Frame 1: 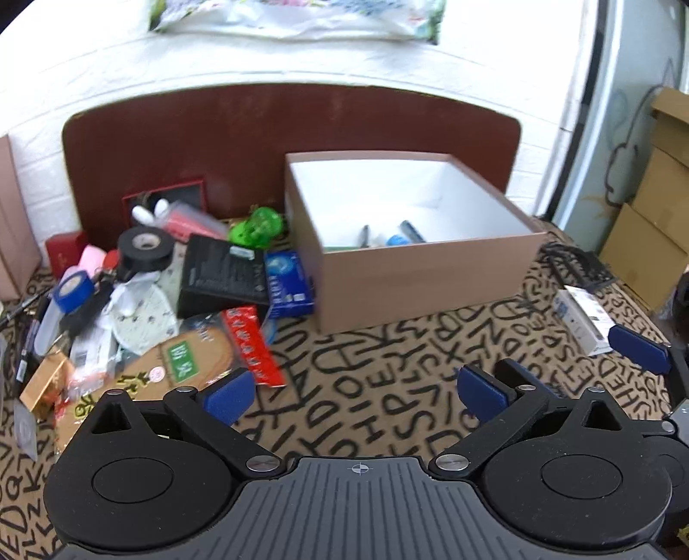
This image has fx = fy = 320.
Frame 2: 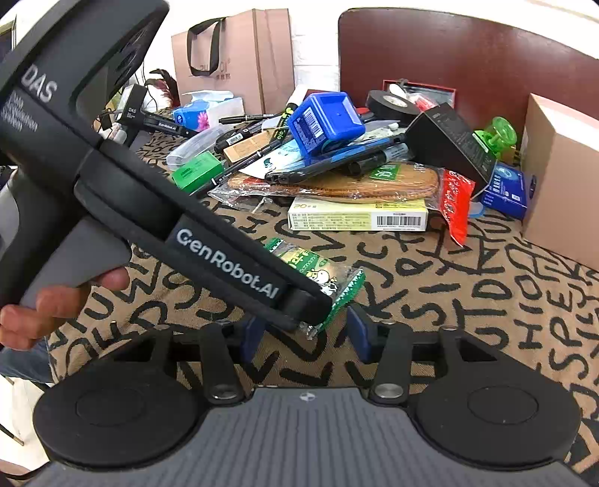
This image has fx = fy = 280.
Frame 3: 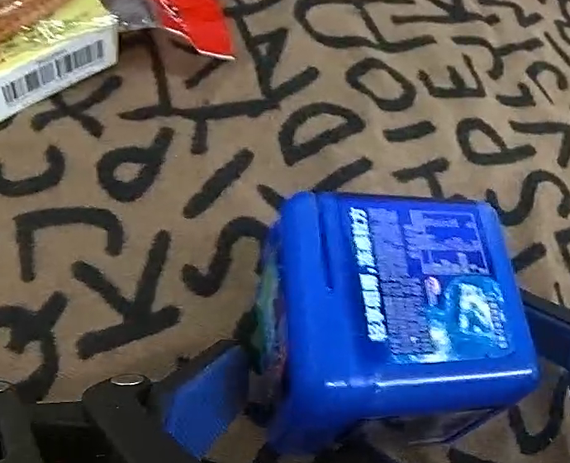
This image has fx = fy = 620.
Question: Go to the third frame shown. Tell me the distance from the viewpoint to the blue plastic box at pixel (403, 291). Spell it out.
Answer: twelve centimetres

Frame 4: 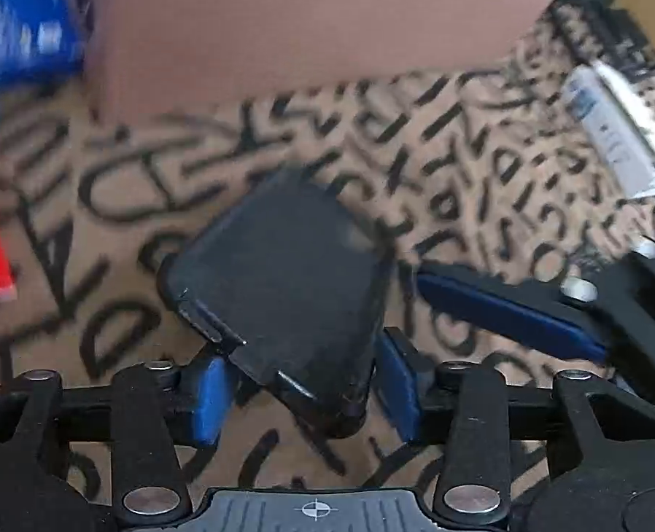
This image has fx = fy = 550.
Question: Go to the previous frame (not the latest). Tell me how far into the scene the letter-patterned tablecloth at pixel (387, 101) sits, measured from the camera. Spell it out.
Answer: twenty-four centimetres

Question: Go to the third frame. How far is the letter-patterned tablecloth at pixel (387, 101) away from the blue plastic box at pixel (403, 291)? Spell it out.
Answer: thirteen centimetres

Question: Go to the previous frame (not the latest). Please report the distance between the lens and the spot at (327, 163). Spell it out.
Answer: twenty-one centimetres

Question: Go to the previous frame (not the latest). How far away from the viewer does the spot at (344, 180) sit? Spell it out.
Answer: twenty-one centimetres

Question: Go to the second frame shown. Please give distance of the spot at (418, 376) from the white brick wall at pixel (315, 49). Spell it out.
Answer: sixty-two centimetres

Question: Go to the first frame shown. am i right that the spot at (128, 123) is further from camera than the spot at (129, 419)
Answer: yes

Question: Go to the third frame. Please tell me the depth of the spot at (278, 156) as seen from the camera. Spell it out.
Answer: twenty-one centimetres

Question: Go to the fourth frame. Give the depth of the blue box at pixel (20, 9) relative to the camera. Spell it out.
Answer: twenty-one centimetres

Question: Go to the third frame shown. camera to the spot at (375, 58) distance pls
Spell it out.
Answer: twenty-five centimetres

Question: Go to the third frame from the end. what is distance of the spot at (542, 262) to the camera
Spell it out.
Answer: nineteen centimetres

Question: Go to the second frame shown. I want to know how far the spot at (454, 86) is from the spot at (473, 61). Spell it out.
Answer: six centimetres

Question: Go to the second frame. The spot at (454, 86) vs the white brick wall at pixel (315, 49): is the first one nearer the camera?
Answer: yes

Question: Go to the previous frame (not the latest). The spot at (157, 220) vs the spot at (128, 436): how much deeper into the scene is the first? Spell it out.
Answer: ten centimetres

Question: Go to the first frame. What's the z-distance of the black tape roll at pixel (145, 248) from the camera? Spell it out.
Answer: thirty-two centimetres

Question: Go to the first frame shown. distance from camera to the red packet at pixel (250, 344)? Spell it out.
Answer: twenty-nine centimetres

